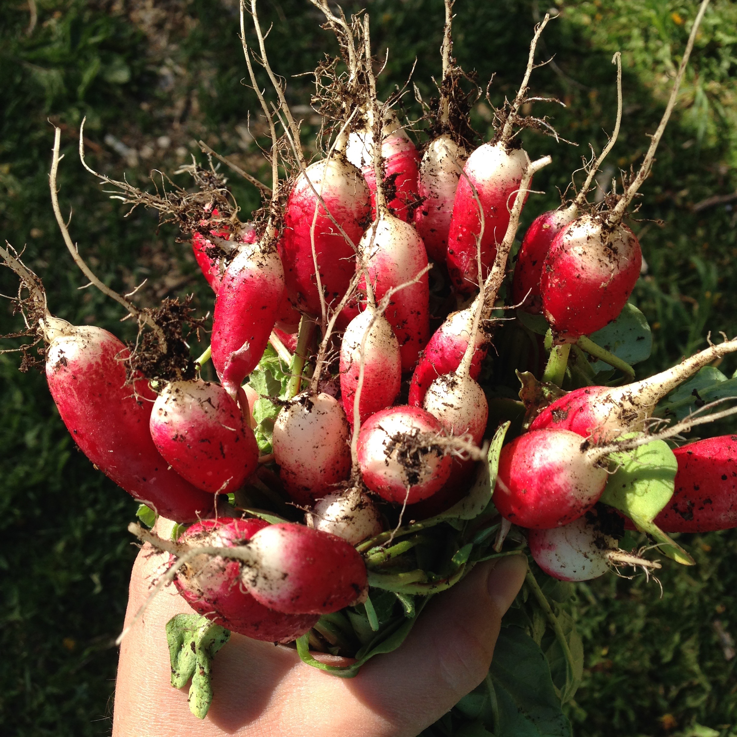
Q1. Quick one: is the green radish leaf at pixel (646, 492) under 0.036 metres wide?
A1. yep

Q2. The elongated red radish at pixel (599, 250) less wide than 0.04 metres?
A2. yep

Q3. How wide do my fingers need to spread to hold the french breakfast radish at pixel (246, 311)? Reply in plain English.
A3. Probably around 0.015 metres.

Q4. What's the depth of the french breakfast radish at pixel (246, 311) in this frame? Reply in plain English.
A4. Depth: 0.254 metres.

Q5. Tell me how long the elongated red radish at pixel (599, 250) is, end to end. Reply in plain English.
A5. Probably 0.087 metres.

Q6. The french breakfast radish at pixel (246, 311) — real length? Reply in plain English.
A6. around 0.040 metres

